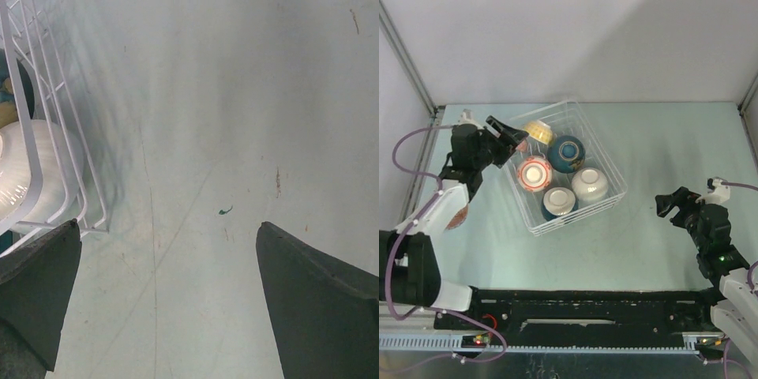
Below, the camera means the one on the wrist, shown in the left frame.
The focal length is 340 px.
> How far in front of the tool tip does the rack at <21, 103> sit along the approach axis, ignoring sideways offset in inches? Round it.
6
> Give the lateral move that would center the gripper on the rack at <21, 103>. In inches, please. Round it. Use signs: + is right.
-5
